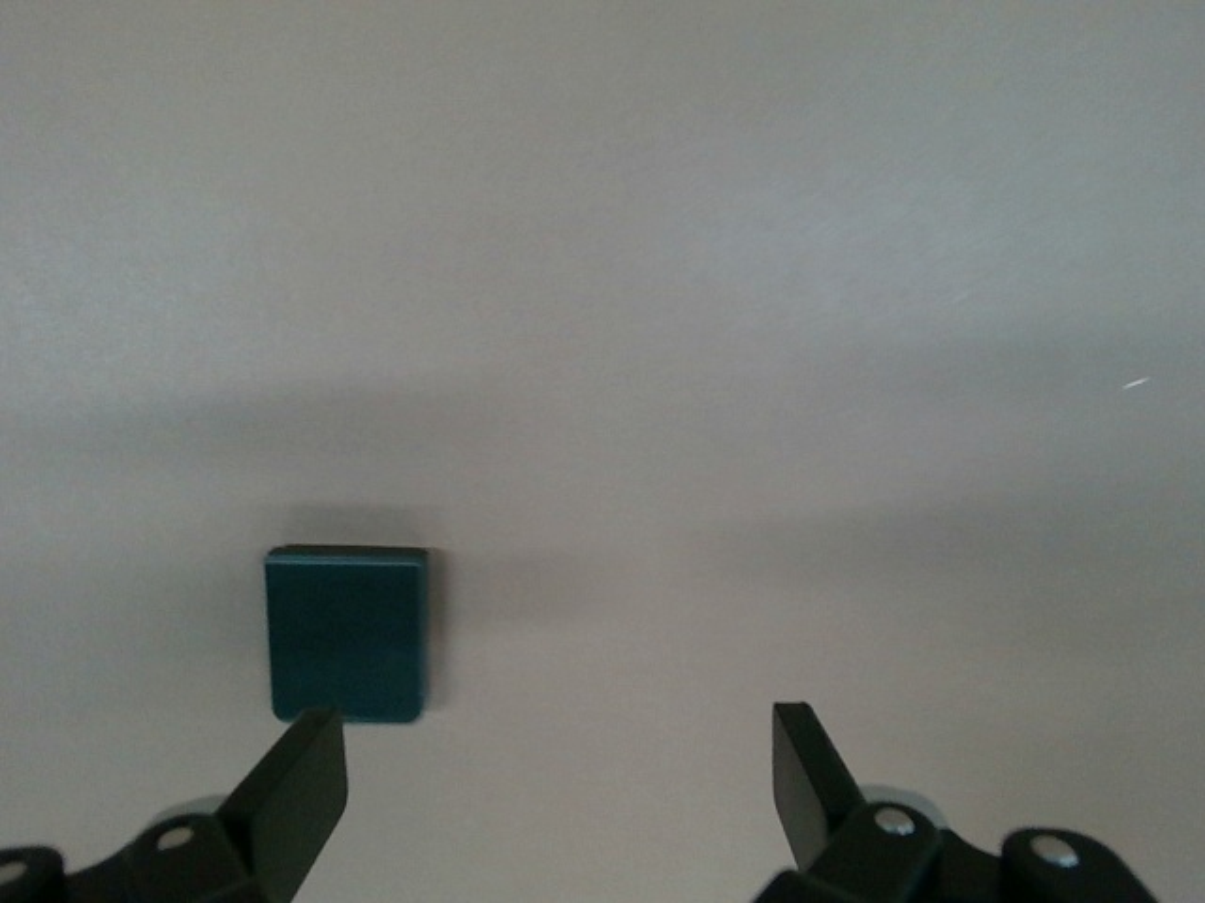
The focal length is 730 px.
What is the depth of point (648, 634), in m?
0.36
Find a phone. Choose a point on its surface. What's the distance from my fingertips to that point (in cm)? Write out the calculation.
Where the fingertips would meet: pixel (559, 719), depth ≈ 16.4 cm
Phone: pixel (347, 631), depth ≈ 33.3 cm
Ahead = object depth - fingertip depth = 33.3 - 16.4 = 16.9 cm
Right of the fingertips ≈ -10.8 cm
Down from the fingertips ≈ 2.1 cm
Distance = √(ahead² + right² + down²) = √(16.9² + (-10.8)² + 2.1²) = 20.2 cm
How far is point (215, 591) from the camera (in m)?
0.34
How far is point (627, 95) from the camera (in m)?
0.31
